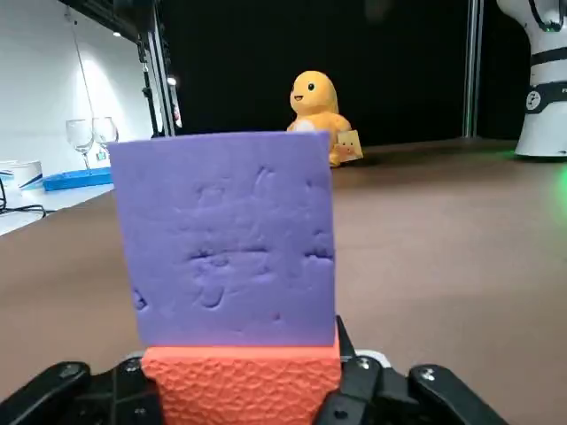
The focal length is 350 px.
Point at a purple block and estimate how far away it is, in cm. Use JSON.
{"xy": [225, 214], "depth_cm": 8.8}
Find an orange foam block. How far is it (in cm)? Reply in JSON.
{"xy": [209, 385], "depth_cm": 9.7}
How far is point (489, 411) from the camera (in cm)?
8.3
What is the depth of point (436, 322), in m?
0.206
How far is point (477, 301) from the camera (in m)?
0.224
